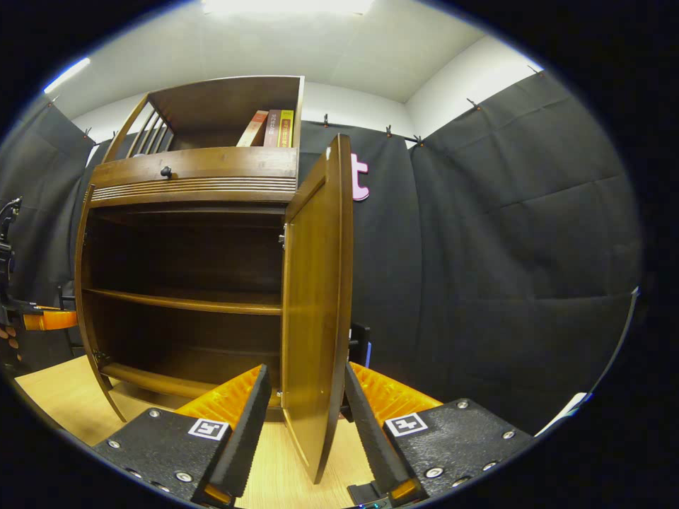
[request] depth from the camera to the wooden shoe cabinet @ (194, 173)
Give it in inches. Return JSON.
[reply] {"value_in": 14.8}
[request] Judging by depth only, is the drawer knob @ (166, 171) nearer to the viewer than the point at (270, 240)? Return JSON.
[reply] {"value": true}
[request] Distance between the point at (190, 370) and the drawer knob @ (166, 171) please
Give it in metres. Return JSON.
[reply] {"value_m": 0.648}
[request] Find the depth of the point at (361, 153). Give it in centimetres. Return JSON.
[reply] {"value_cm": 108.6}
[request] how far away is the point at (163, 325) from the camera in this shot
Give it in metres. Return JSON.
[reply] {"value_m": 0.658}
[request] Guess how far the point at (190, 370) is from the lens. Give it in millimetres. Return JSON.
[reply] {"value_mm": 500}
